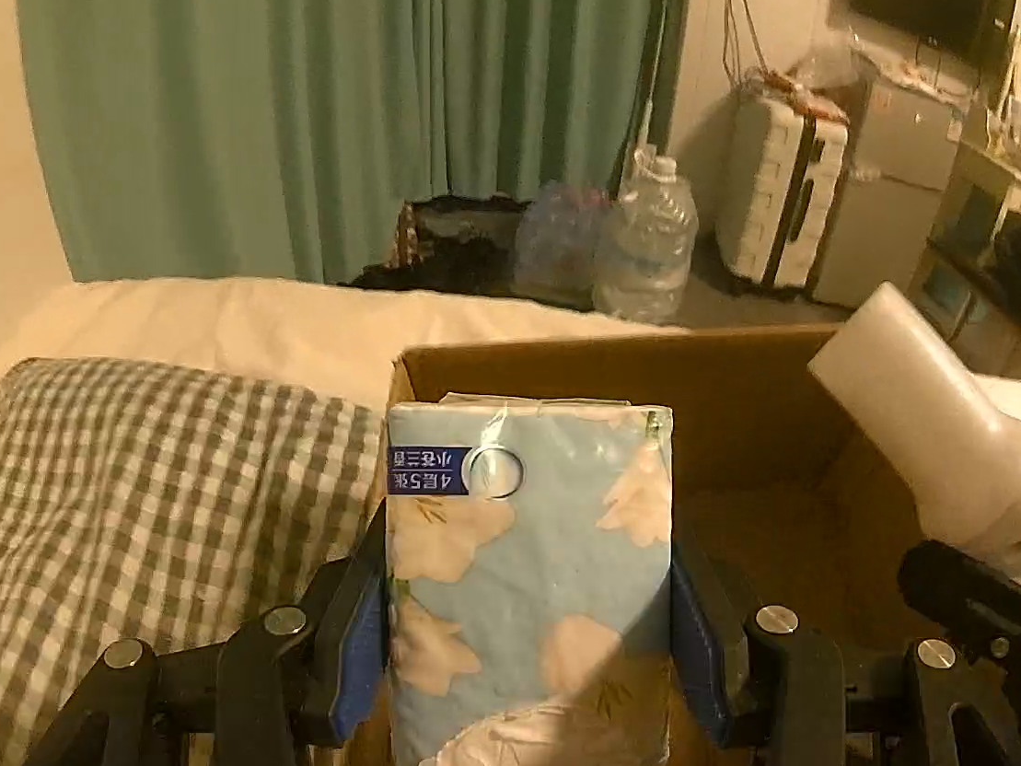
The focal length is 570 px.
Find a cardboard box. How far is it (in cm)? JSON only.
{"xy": [787, 493], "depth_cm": 27.7}
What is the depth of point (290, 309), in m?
0.502
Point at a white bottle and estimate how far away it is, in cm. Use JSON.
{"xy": [643, 255], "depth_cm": 147.5}
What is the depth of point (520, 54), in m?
1.799
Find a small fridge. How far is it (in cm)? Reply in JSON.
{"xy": [905, 135], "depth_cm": 137.3}
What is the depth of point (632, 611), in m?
0.087
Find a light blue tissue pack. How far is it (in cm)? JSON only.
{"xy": [527, 517], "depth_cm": 8.9}
